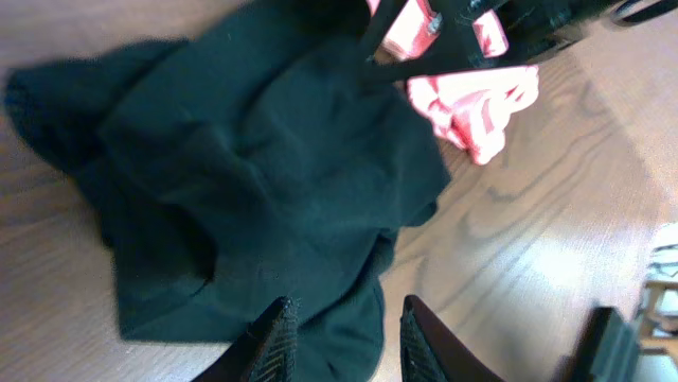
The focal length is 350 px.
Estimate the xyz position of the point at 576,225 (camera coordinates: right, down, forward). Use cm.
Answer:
(31.5, 4.6, 45.7)

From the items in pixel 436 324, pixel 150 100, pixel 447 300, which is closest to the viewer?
pixel 436 324

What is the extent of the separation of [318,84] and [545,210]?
330mm

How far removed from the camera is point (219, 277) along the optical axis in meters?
0.207

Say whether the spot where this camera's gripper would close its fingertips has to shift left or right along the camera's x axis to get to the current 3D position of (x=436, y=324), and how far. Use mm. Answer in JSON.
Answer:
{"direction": "right", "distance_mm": 22}

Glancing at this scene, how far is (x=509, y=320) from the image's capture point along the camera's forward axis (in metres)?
0.348

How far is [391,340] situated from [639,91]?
2.625 feet

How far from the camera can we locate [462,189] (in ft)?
1.217

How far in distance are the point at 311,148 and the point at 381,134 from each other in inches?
2.49

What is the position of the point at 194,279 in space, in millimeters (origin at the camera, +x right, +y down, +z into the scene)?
(-89, 53, 207)

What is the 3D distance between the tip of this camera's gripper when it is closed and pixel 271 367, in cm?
2.9

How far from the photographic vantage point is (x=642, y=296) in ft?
1.591

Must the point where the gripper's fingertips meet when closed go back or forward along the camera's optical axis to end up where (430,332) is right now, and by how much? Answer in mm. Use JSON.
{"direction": "back", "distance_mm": 25}

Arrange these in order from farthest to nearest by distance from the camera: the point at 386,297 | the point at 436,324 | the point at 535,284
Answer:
the point at 535,284 → the point at 386,297 → the point at 436,324

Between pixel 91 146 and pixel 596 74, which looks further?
pixel 596 74

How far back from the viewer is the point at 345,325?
0.745 feet

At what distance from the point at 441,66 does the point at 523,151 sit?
34.9 centimetres

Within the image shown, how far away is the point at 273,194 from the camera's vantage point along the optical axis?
0.766 feet

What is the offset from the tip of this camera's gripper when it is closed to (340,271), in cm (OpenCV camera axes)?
(0.0, 2.1, 14.0)

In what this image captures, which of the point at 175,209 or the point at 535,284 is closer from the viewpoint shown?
the point at 175,209

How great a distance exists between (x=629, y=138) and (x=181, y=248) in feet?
2.500

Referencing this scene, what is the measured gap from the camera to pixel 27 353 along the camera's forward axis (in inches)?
7.01

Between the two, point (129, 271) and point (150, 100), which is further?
point (150, 100)

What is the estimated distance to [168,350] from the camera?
20.7cm

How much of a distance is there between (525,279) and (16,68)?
1.549 ft

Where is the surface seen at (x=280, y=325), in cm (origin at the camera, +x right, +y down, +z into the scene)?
(-1.4, 2.9, 7.5)

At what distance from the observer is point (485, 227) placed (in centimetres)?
37.1
